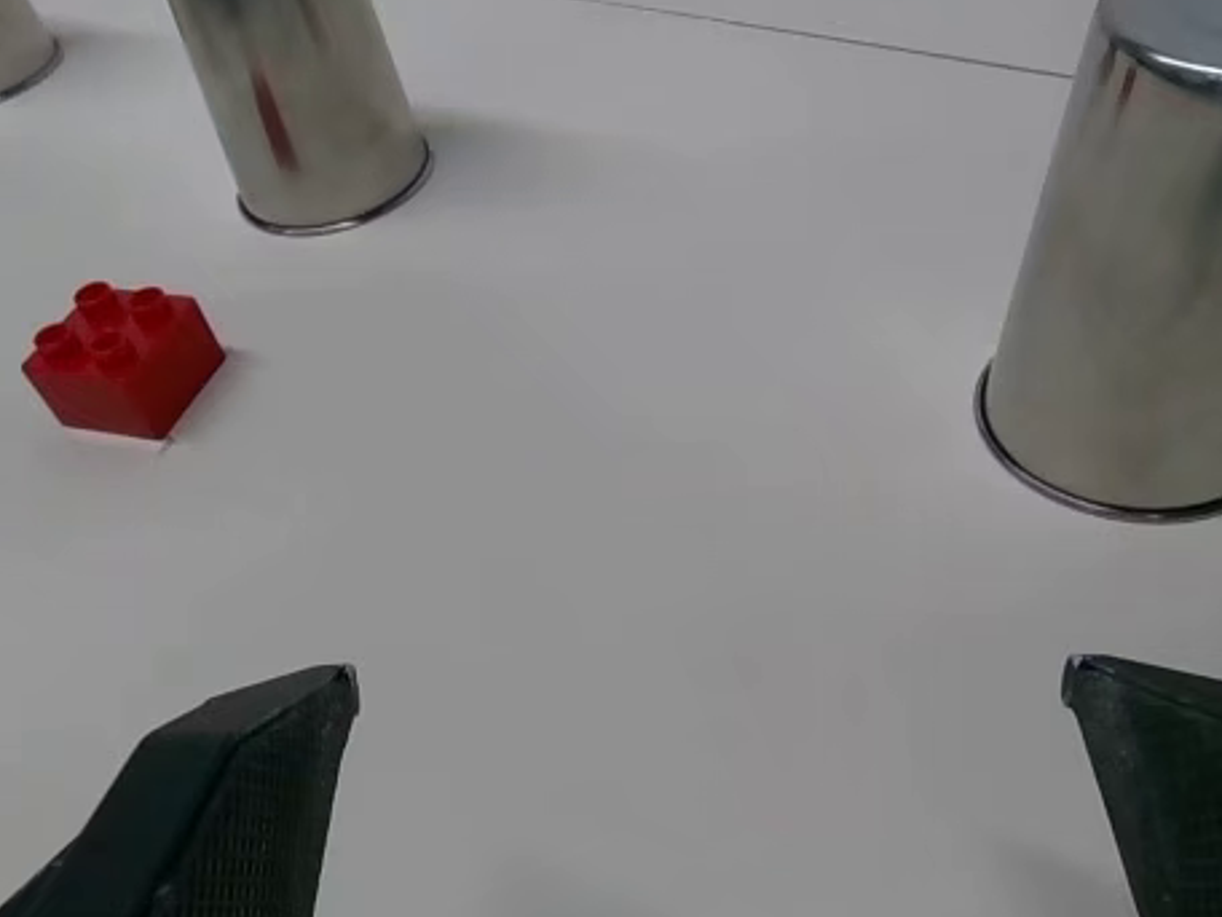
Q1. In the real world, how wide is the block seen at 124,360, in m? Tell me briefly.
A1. The physical width of the block seen at 124,360 comes out to 0.035 m.

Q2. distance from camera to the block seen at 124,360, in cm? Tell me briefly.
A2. In this image, the depth of the block seen at 124,360 is roughly 22.9 cm.

